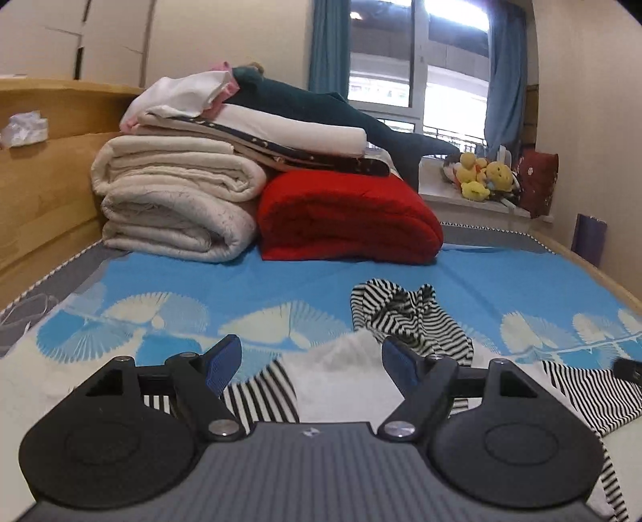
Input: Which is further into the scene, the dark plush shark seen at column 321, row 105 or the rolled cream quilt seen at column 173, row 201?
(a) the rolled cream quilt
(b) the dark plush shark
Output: b
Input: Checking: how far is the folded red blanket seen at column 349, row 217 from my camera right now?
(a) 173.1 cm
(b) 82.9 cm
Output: b
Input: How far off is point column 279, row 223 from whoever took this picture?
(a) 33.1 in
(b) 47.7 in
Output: a
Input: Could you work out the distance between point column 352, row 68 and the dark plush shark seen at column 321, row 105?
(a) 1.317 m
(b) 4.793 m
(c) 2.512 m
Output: a
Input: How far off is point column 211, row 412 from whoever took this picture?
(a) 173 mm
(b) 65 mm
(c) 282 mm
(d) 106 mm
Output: b
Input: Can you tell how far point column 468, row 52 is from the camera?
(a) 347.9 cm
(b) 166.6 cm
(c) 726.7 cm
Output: b
